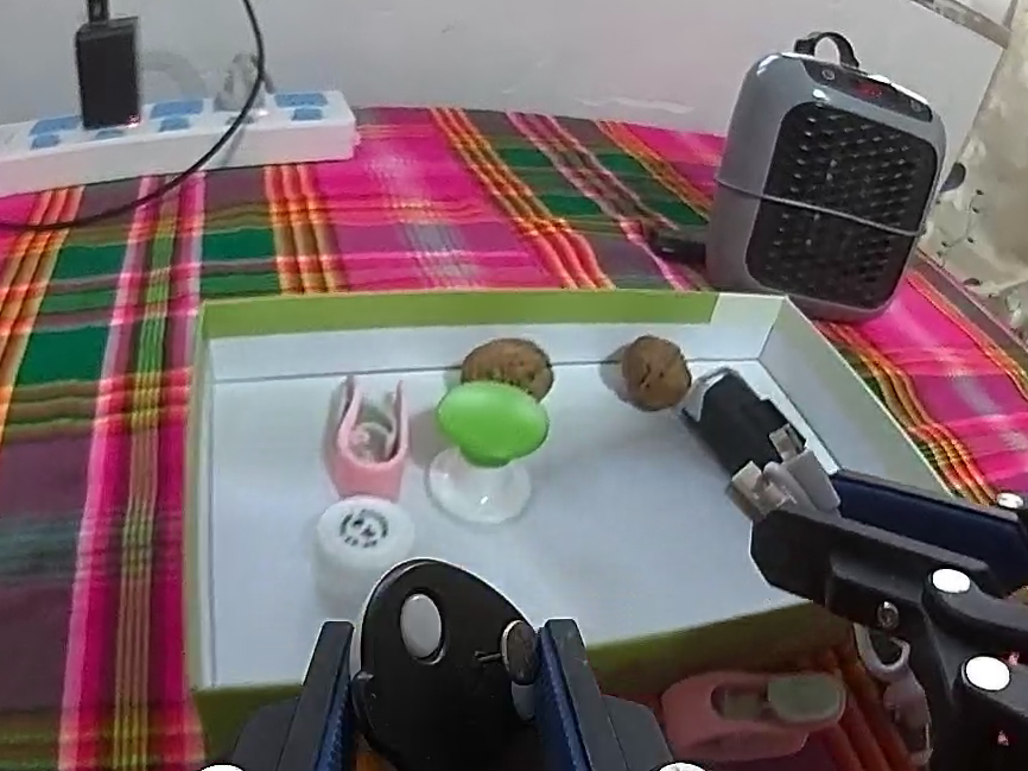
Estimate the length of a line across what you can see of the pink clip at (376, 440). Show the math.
Actual span: about 2.4 cm
Opposite edges: (329, 433), (408, 445)
Span in pixels = sqrt((408 - 329)^2 + (445 - 433)^2) = 80 px
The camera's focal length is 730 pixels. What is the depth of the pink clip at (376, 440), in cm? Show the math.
Distance = focal length * actual span / span in pixels = 730 * 2.4 / 80 = 21.9 cm
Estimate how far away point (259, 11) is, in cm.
48.3
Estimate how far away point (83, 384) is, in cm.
24.9
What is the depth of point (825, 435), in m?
0.270
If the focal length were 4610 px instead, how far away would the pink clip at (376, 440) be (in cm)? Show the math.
Distance = focal length * actual span / span in pixels = 4610 * 2.4 / 80 = 138.3 cm
